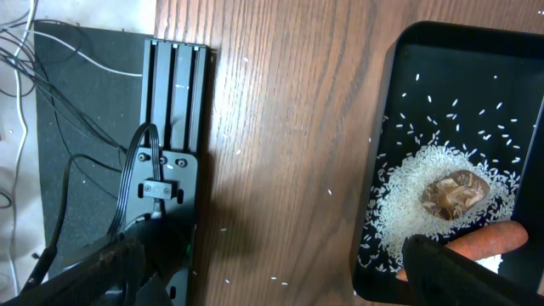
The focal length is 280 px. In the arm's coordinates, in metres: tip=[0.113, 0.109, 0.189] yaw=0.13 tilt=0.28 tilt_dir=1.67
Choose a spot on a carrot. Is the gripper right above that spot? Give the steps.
Carrot: pixel (495, 239)
Where the gripper would land: (272, 151)
Offset right in the picture ≈ 0.229 m
Offset up in the picture ≈ -0.083 m
Picture right, in the arm's axes = (cos(yaw), sin(yaw)) = (cos(0.13), sin(0.13)) = (0.992, 0.130)
Picture up, in the arm's axes = (-sin(yaw), cos(yaw)) = (-0.130, 0.992)
Move = offset right × picture right + offset up × picture up = 0.229 × (0.992, 0.130) + (-0.083) × (-0.130, 0.992) = (0.238, -0.053) m
Goal = tip + move = (0.113, 0.109) + (0.238, -0.053) = (0.351, 0.056) m
Distance to move = √(0.238² + (-0.053)²) = 0.244 m
Lined up (within 0.02 m)? 0.244 ≥ 0.02, so no
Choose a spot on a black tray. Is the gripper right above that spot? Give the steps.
Black tray: pixel (478, 65)
Where the gripper would land: (272, 151)
Offset right in the picture ≈ 0.205 m
Offset up in the picture ≈ 0.090 m
Picture right, in the arm's axes = (cos(yaw), sin(yaw)) = (cos(0.13), sin(0.13)) = (0.992, 0.130)
Picture up, in the arm's axes = (-sin(yaw), cos(yaw)) = (-0.130, 0.992)
Move = offset right × picture right + offset up × picture up = 0.205 × (0.992, 0.130) + 0.090 × (-0.130, 0.992) = (0.192, 0.116) m
Goal = tip + move = (0.113, 0.109) + (0.192, 0.116) = (0.305, 0.225) m
Distance to move = √(0.192² + 0.116²) = 0.224 m
Lined up (within 0.02 m)? 0.224 ≥ 0.02, so no
